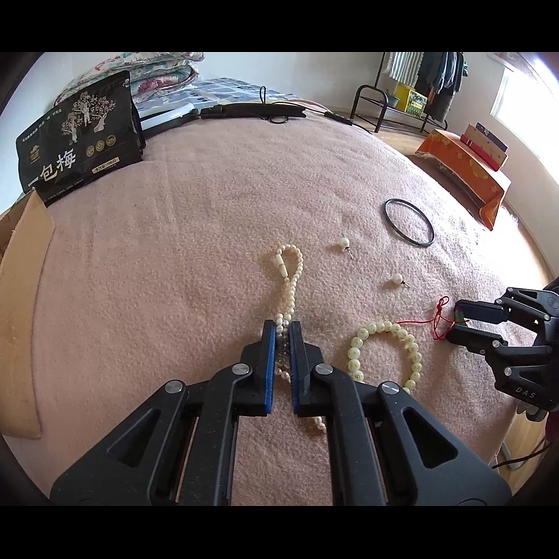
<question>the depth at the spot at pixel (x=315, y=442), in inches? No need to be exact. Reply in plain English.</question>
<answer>Somewhere near 4 inches.</answer>
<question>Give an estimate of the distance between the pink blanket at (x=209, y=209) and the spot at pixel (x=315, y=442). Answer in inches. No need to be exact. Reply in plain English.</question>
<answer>8 inches or so.</answer>
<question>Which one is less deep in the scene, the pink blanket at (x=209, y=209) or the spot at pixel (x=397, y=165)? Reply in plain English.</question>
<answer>Pretty sure it's the pink blanket at (x=209, y=209).</answer>
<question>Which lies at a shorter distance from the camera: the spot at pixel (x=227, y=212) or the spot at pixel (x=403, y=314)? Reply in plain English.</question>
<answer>The spot at pixel (x=403, y=314), it seems.</answer>
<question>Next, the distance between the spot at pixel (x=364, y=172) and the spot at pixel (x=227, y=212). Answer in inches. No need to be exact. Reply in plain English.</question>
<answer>Somewhere around 7 inches.</answer>
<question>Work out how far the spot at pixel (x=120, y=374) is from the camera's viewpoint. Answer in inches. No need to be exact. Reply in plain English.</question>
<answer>Its depth is about 4 inches.</answer>
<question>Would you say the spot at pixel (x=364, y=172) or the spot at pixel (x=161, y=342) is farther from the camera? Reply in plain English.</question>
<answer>The spot at pixel (x=364, y=172) sits farther back.</answer>
